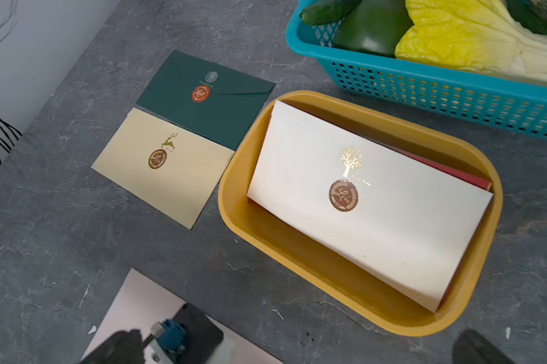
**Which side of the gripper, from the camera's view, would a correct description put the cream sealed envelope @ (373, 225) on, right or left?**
right

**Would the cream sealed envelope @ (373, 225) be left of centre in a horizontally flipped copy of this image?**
yes

